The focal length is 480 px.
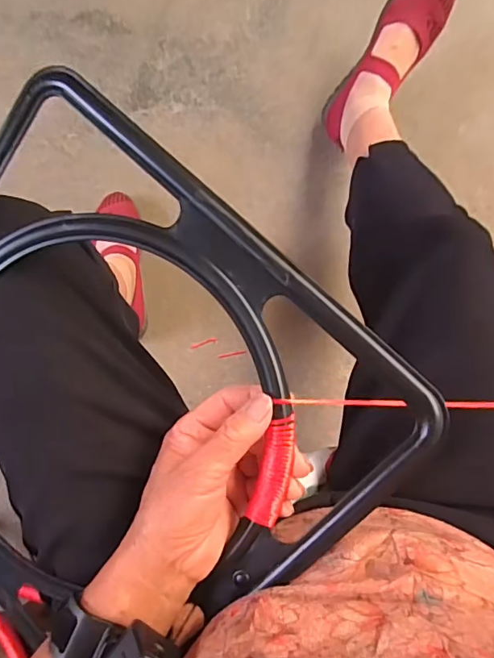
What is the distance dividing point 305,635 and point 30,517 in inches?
8.57

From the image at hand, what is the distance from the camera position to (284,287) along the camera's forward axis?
0.959ft

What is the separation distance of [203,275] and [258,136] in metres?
0.690

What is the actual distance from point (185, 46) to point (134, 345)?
0.763 meters

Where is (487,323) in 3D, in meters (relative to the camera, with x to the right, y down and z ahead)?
(0.220, 0.003, 0.479)

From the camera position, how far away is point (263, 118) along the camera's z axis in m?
0.936

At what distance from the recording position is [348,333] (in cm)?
28.3

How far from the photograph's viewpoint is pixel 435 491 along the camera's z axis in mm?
408

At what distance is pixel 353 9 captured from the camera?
975mm

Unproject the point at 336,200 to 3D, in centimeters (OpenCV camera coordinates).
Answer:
(14.7, -20.5, 90.6)

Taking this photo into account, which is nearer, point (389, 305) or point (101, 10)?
point (389, 305)

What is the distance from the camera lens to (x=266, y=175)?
36.03 inches

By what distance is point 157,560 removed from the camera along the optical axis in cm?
26.3

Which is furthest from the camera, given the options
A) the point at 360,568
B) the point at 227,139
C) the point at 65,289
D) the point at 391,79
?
the point at 227,139

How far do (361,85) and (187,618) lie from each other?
784 mm

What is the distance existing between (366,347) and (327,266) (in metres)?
0.626

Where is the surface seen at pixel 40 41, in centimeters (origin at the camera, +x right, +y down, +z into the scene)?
(-37.9, -50.0, 95.6)

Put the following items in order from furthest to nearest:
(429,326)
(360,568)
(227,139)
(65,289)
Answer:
(227,139) > (429,326) > (65,289) > (360,568)

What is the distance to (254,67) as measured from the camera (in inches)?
37.68

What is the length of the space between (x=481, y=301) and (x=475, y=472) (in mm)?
167

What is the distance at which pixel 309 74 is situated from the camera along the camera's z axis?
0.954 m

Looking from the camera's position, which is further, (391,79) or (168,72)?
(168,72)

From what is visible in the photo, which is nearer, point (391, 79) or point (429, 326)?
point (429, 326)
